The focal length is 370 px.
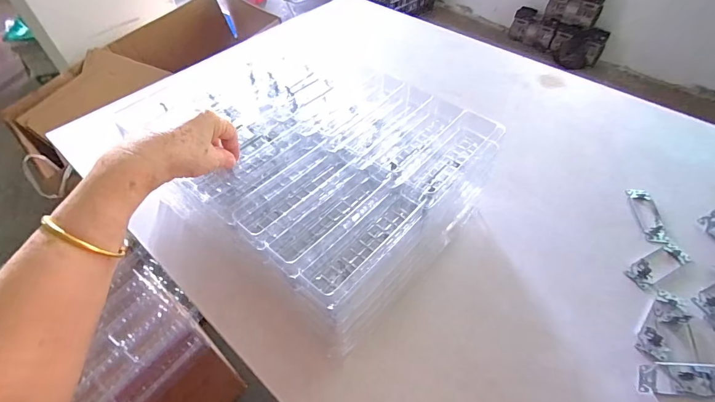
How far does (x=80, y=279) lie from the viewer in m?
0.300

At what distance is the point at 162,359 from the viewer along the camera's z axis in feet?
2.376

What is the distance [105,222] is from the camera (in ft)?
1.017

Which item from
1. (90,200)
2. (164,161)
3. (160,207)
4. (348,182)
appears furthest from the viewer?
(160,207)

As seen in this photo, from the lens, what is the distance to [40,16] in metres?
1.472

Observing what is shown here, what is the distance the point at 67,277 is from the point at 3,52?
2432 millimetres

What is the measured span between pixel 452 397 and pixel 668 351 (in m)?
0.289

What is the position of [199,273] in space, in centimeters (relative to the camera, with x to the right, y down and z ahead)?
(-23.1, 10.6, 54.4)

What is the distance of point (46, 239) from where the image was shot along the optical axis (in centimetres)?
29.1

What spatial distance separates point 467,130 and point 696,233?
43.6 cm

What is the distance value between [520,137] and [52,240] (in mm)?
716

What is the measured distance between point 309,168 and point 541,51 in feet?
8.361

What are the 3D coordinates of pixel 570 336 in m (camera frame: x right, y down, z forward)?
(0.282, 0.180, 0.495)

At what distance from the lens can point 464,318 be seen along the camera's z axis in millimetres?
507

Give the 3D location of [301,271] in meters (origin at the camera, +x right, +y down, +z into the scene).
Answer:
(-0.059, 0.075, 0.391)

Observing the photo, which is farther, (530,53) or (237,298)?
(530,53)

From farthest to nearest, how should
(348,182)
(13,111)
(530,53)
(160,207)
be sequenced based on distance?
(530,53) > (13,111) > (160,207) > (348,182)

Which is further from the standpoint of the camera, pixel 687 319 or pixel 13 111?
pixel 13 111

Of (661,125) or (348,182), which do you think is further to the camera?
(661,125)

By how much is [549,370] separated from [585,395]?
0.142 ft

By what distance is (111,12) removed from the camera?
158.9 centimetres

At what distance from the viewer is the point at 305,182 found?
47.8 centimetres

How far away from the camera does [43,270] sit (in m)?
0.282
